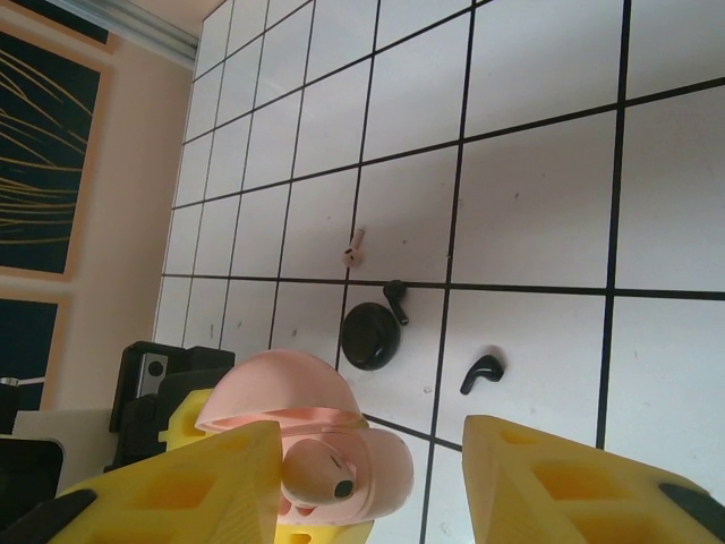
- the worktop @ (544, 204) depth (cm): 25.9
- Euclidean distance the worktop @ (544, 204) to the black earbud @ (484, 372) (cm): 10.4
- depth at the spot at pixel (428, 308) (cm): 30.7
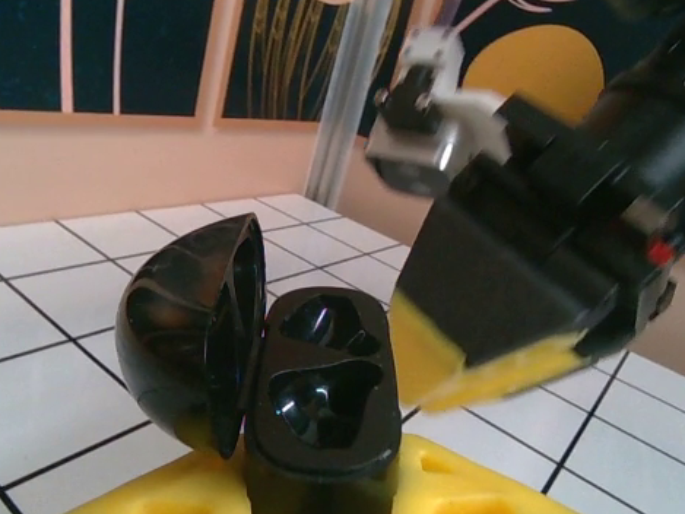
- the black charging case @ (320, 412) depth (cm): 8.0
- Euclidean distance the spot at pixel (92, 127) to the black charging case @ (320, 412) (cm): 56.7
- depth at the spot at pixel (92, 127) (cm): 56.5
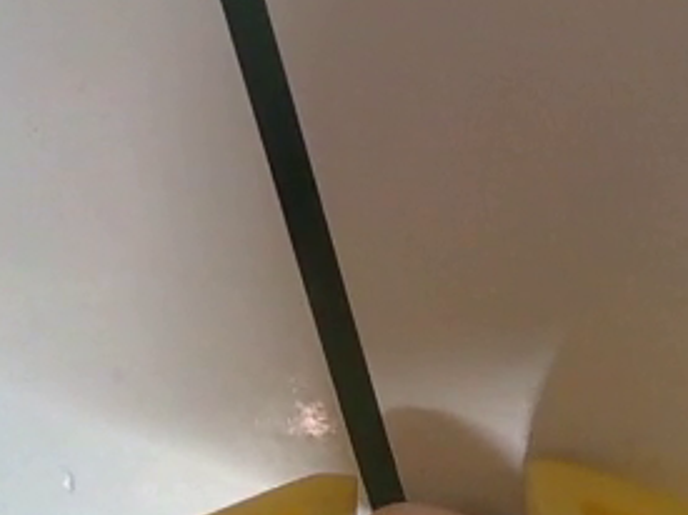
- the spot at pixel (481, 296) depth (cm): 8.6
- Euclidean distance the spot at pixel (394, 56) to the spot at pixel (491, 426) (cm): 3.6
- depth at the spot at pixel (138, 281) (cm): 9.8
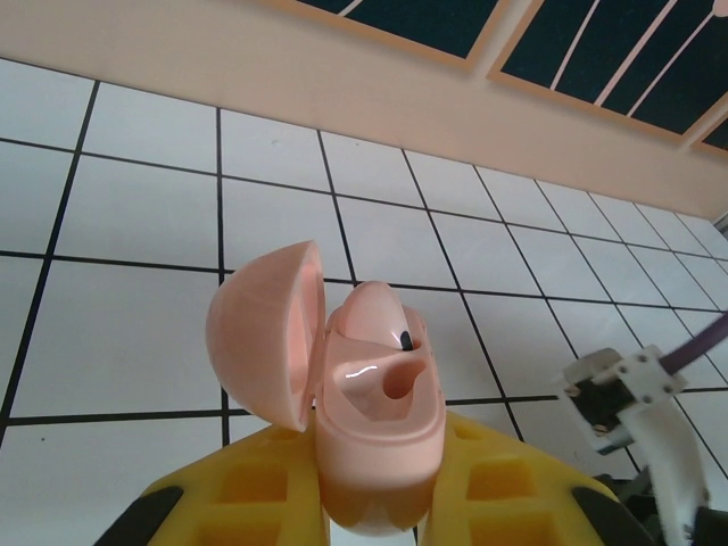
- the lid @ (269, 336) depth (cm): 6.3
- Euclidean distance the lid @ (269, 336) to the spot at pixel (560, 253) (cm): 49.1
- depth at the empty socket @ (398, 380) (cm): 8.0
